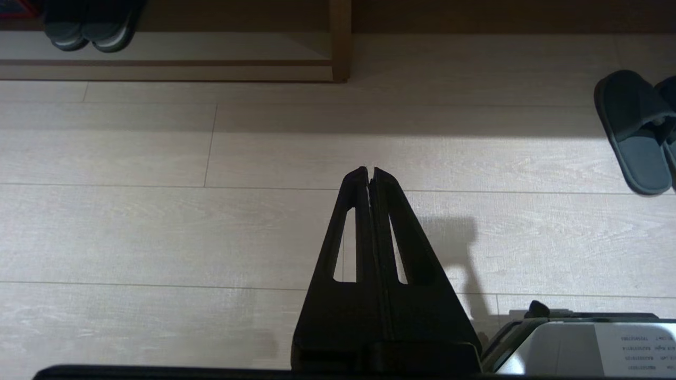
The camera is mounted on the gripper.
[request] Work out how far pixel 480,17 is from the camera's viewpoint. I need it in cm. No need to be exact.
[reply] I'd say 82 centimetres.
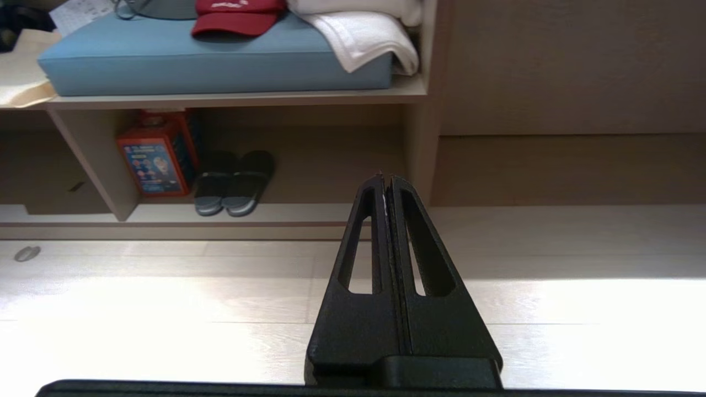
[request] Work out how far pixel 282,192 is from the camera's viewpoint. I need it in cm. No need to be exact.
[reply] I'd say 105 centimetres.
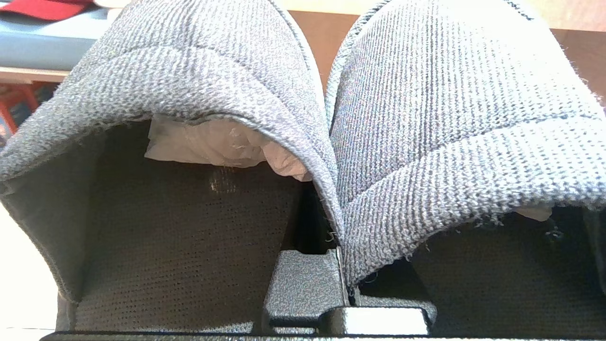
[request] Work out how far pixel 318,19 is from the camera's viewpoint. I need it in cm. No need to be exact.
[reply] I'd say 67 centimetres.
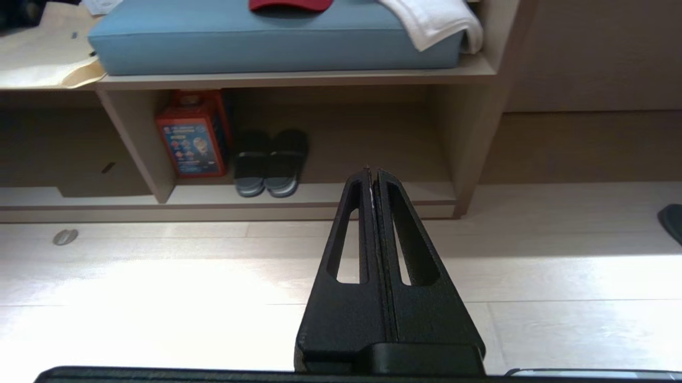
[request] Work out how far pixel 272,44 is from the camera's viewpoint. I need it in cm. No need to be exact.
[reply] I'd say 65 centimetres.
